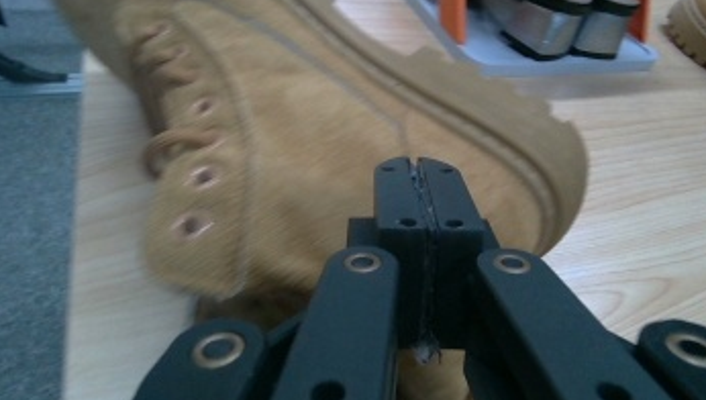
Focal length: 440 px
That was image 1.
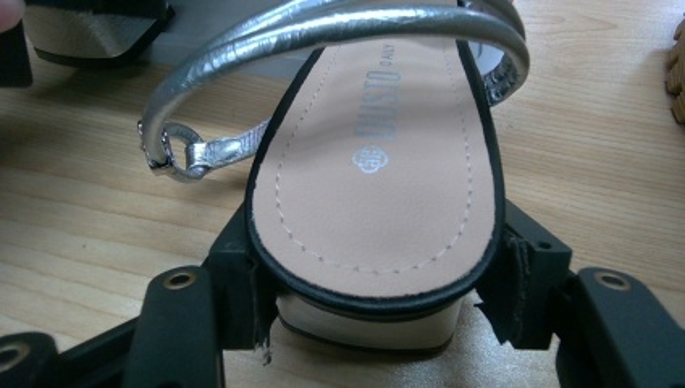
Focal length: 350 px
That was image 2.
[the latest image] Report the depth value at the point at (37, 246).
Around 12.7 centimeters
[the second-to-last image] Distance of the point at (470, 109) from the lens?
Around 17.2 centimeters
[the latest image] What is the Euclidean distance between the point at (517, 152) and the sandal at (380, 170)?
Around 9.0 centimeters
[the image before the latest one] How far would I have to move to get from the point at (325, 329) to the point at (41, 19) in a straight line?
Around 169.1 centimeters
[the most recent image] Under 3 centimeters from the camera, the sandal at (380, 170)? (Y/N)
N
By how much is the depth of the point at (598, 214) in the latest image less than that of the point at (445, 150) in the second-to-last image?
3.9 centimeters
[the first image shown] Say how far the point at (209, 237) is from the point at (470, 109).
Around 10.8 centimeters
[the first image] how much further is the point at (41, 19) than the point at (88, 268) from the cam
Around 117.2 centimeters
